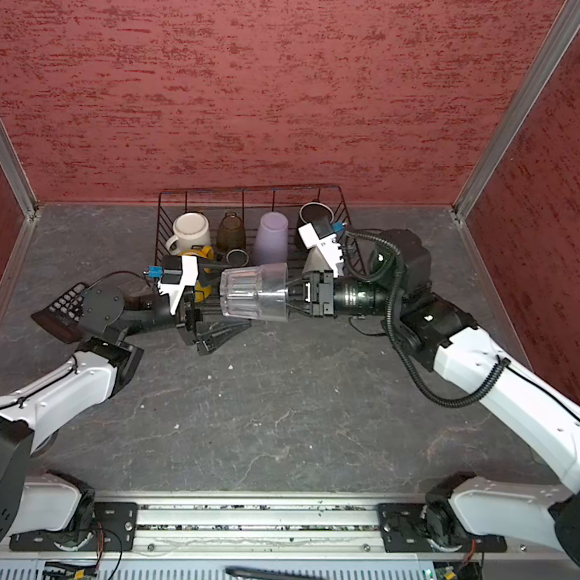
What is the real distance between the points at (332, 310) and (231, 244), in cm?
48.8
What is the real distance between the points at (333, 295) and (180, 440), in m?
0.441
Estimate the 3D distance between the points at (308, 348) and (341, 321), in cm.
10.7
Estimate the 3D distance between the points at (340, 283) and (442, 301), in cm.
13.3
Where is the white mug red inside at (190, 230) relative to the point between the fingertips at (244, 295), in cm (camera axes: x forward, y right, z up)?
37.2, -11.1, 11.1
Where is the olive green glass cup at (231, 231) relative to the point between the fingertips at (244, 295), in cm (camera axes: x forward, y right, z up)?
38.0, -1.7, 10.9
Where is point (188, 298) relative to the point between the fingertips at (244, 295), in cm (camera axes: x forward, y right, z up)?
-1.0, -8.4, -0.5
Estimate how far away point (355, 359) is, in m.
0.958
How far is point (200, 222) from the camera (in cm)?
106.4
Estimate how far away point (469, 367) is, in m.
0.516
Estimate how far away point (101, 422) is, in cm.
86.6
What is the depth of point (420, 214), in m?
1.245
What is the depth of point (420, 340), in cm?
56.5
